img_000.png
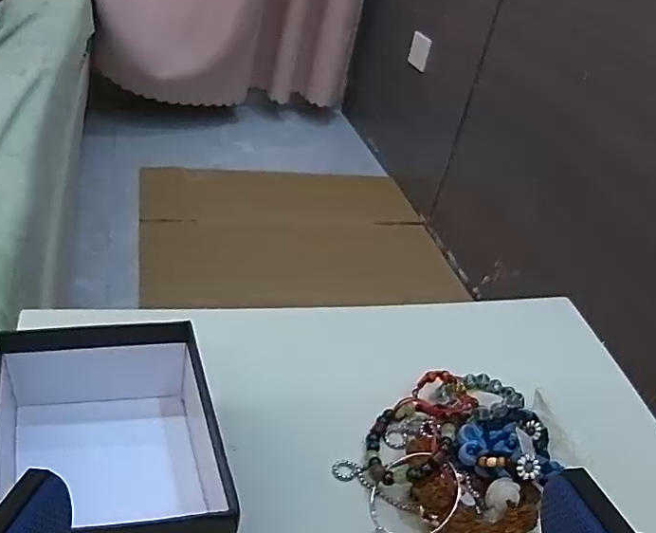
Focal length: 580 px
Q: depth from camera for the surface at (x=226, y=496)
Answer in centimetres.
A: 22.5 centimeters
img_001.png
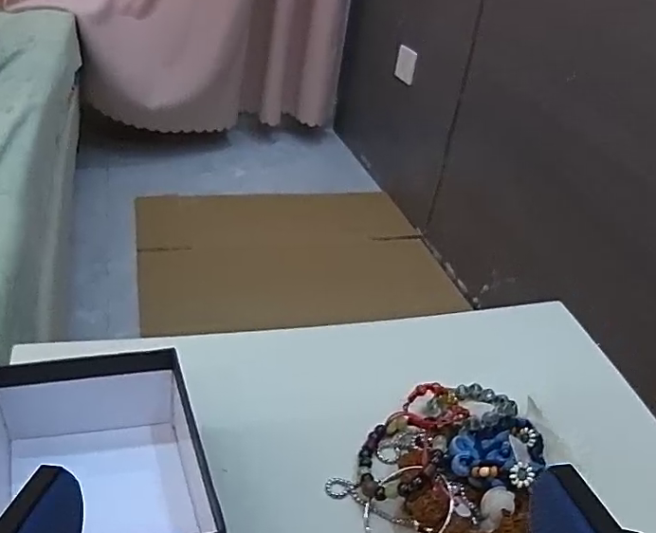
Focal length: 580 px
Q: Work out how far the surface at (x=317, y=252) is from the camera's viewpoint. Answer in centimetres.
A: 131.1 centimeters
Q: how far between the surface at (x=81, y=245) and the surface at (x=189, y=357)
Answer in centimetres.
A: 96.1 centimeters
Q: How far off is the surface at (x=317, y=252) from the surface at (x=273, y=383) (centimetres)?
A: 94.8 centimeters
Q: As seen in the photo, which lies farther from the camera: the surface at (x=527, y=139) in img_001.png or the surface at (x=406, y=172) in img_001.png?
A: the surface at (x=406, y=172) in img_001.png
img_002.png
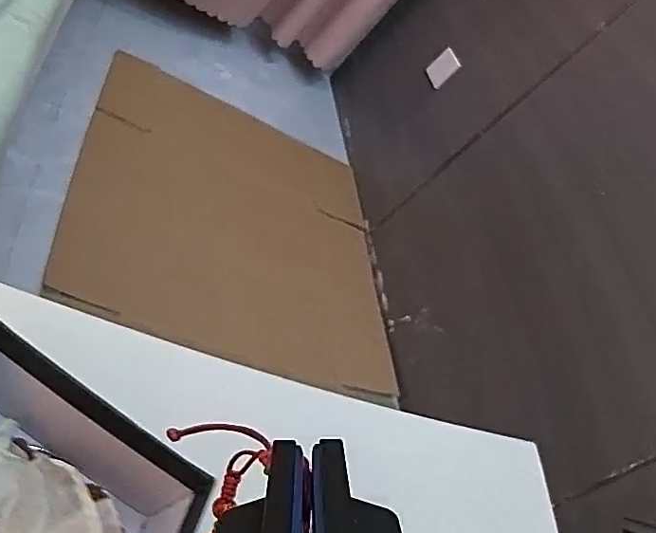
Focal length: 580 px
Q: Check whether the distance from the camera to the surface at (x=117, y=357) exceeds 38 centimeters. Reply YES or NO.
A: NO
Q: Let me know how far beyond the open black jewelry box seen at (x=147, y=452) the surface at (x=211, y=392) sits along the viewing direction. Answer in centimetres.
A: 10.0 centimeters
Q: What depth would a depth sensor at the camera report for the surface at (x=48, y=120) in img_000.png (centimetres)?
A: 65.0 centimeters
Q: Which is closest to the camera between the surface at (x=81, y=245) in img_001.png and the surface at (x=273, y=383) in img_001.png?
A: the surface at (x=273, y=383) in img_001.png
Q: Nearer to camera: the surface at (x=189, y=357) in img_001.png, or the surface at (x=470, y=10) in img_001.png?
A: the surface at (x=189, y=357) in img_001.png
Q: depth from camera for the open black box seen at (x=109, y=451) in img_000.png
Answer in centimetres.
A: 28.5 centimeters
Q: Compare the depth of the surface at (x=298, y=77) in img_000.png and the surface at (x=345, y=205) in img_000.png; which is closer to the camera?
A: the surface at (x=345, y=205) in img_000.png
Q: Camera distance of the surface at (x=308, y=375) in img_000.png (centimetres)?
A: 36.4 centimeters
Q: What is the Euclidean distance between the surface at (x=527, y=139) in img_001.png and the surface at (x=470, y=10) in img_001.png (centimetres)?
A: 34.4 centimeters
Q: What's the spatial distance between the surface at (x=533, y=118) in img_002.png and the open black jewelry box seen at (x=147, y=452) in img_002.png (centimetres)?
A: 105.4 centimeters
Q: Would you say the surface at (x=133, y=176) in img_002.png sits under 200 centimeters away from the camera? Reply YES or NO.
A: YES
